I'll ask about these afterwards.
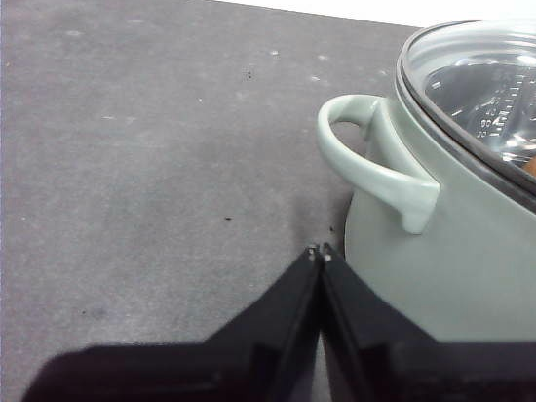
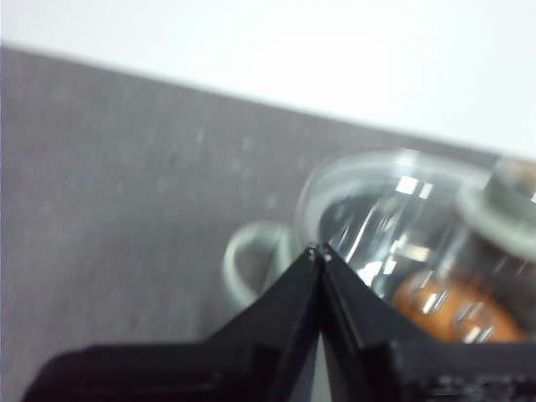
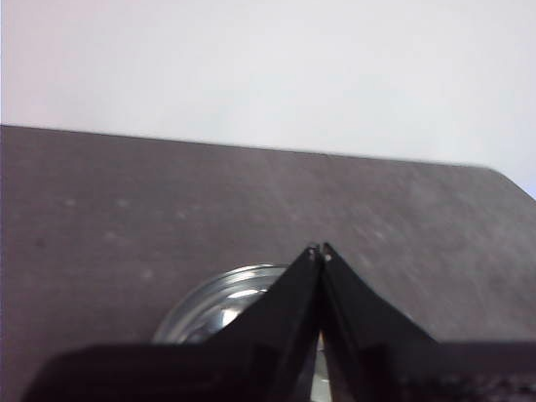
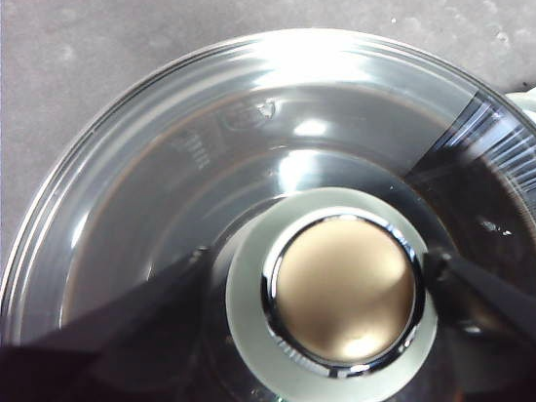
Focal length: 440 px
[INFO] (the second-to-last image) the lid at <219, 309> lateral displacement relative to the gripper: Left by 8 cm.
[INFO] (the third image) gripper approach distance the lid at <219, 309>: 19 cm.
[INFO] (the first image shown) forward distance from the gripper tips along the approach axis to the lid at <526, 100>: 18 cm.
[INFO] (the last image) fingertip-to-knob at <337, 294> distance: 2 cm.
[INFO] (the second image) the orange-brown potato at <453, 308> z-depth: 29 cm.
